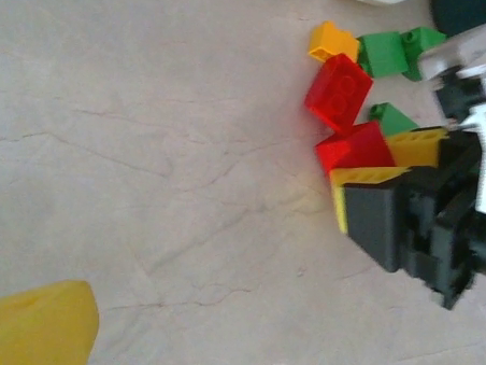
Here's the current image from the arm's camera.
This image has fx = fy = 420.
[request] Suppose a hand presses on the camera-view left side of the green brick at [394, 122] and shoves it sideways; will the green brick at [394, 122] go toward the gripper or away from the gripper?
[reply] away from the gripper
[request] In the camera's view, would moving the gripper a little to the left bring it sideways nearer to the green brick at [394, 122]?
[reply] no
